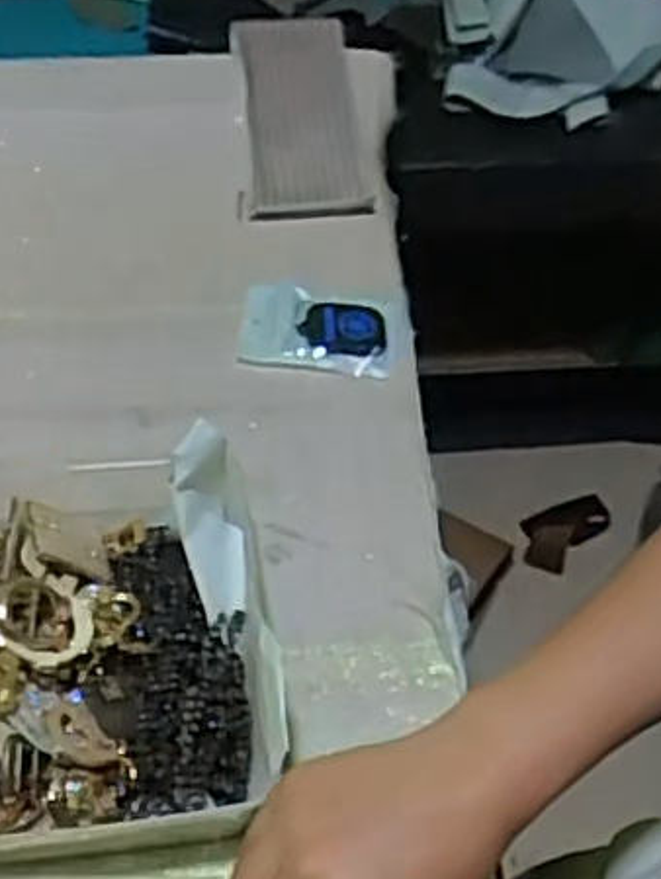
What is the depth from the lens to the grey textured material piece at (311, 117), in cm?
79.0
